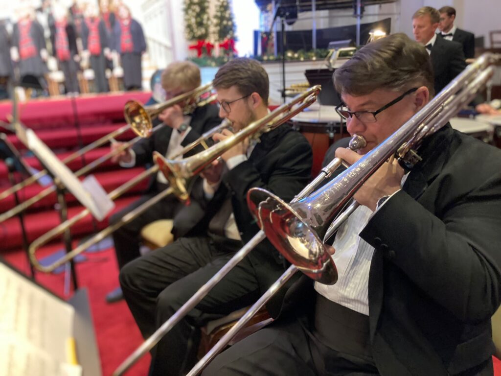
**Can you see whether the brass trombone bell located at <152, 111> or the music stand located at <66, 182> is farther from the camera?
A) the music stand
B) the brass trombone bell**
B

